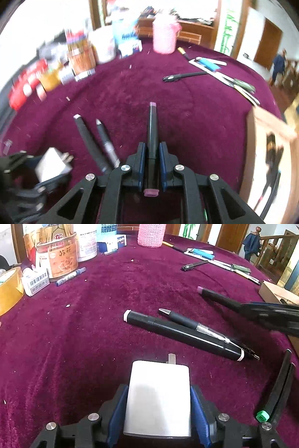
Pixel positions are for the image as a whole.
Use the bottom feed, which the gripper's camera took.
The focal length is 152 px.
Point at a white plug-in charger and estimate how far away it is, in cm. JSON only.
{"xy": [158, 399], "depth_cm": 10.0}
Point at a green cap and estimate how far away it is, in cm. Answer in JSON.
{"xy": [263, 416], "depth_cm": 11.2}
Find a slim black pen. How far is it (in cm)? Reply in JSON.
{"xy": [206, 331], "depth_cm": 17.4}
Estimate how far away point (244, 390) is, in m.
0.14
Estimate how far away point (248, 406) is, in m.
0.13
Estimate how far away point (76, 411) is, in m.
0.10
